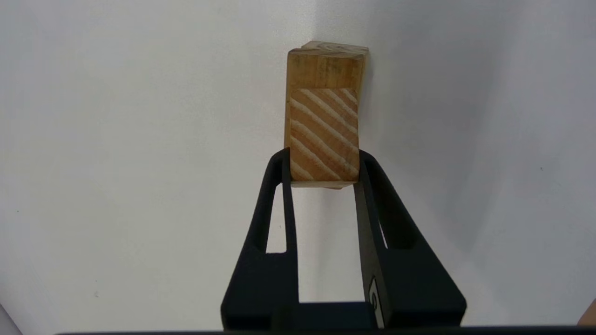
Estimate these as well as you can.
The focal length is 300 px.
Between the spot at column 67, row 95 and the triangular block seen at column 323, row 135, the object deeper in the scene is the spot at column 67, row 95.
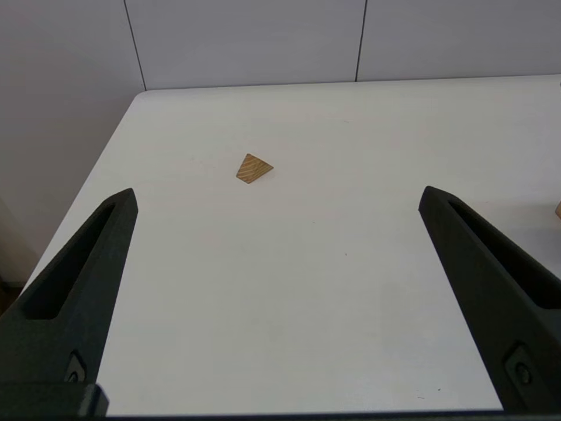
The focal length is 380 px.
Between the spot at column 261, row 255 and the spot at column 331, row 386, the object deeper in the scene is the spot at column 261, row 255.
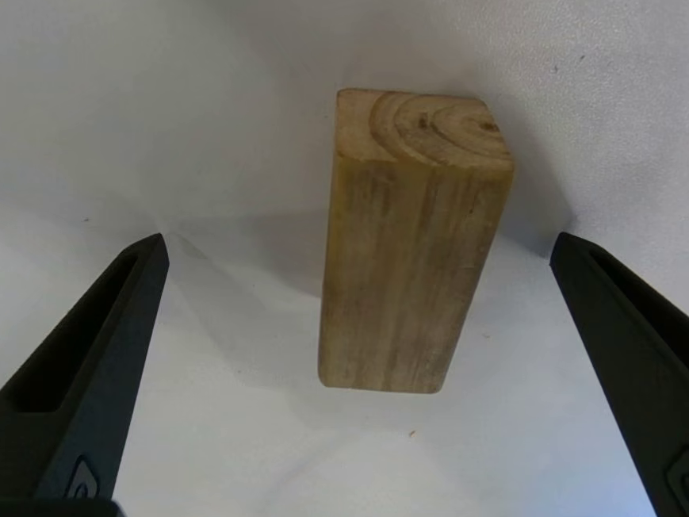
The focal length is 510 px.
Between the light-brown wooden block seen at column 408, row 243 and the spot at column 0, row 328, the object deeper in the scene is the spot at column 0, row 328.
